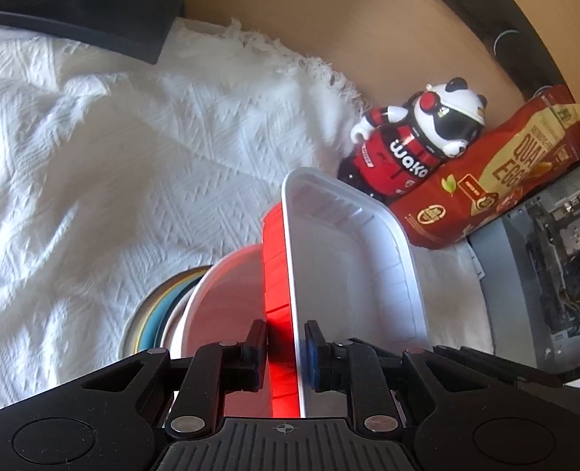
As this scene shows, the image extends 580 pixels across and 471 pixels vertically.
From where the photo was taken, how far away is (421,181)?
1.436 ft

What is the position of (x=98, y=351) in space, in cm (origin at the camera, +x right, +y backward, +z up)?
(-15.8, -22.5, -9.4)

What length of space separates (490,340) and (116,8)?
0.71 m

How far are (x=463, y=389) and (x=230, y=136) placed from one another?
375mm

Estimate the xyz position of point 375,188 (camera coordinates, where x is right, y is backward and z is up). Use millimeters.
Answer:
(124, -466, 69)

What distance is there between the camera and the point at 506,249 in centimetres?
53.4

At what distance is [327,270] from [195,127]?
0.26 m

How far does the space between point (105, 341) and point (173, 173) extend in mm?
192

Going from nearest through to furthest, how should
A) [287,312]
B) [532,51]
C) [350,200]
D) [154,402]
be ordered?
[154,402] → [287,312] → [350,200] → [532,51]

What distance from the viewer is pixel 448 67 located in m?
0.41

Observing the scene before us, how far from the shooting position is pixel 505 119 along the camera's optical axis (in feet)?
1.51

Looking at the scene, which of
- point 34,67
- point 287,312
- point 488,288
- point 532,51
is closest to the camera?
point 287,312

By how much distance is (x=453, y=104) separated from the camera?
335mm

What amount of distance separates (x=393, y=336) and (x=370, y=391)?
13.0cm

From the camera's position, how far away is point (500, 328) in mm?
491

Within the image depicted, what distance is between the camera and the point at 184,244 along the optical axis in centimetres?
31.5

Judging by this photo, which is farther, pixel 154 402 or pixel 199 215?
pixel 199 215

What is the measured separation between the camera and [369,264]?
8.09 inches

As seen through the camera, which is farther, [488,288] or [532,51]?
[488,288]

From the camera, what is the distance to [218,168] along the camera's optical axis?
378mm

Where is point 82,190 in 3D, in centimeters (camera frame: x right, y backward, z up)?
(-18.7, -25.3, 4.2)

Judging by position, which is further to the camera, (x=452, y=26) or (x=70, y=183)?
(x=452, y=26)

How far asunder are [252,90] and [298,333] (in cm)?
35.8
